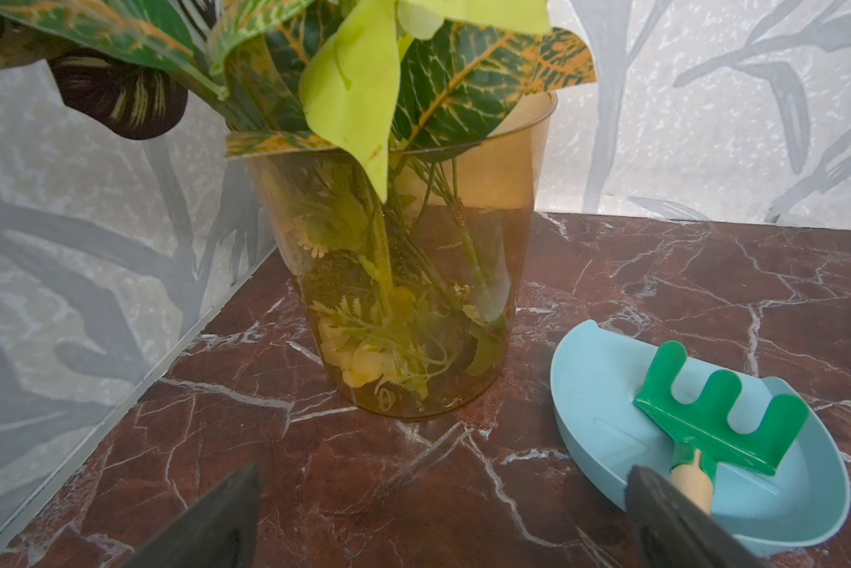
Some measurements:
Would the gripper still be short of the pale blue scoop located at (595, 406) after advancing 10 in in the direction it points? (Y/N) N
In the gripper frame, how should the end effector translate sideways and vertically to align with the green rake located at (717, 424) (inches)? Move 6.2 in to the right and 3.1 in down.
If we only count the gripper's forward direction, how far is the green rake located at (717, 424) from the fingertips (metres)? 0.091 m ahead.
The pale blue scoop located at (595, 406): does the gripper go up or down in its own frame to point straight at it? It's down in the gripper's frame.
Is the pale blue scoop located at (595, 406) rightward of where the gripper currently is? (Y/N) Y
